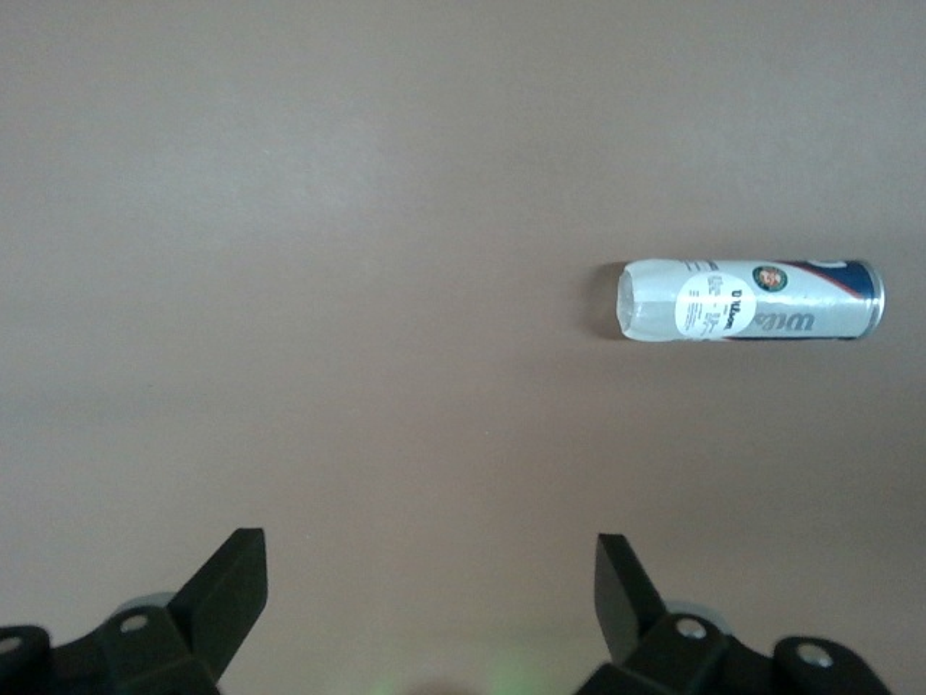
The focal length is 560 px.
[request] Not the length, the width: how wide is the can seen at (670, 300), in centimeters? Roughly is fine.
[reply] About 7 centimeters
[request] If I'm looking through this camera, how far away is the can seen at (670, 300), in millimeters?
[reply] About 483 millimeters
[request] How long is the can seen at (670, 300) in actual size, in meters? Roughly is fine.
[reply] About 0.22 meters
